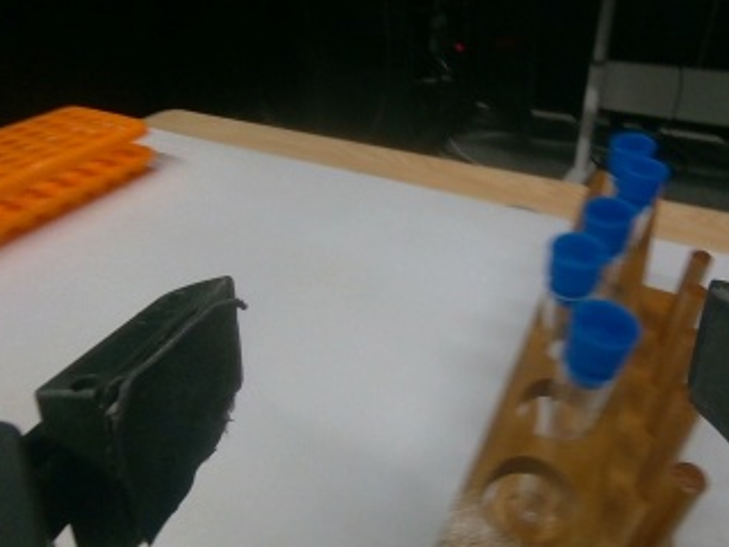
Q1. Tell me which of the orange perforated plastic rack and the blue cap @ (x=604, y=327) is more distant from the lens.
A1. Depth comparison of the orange perforated plastic rack and the blue cap @ (x=604, y=327): the farther is the orange perforated plastic rack.

